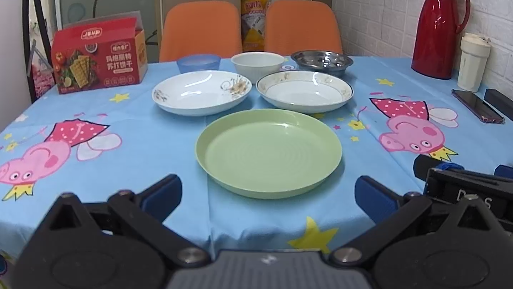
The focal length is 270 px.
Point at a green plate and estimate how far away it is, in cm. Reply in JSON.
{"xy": [268, 152], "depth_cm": 34.1}
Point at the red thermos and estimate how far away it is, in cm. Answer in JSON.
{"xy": [440, 29], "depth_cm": 60.9}
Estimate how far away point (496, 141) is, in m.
0.35
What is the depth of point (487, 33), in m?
0.53
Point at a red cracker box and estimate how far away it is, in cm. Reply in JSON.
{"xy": [99, 59], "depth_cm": 49.9}
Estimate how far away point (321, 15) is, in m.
1.19
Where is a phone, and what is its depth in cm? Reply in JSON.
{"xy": [477, 106], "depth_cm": 47.3}
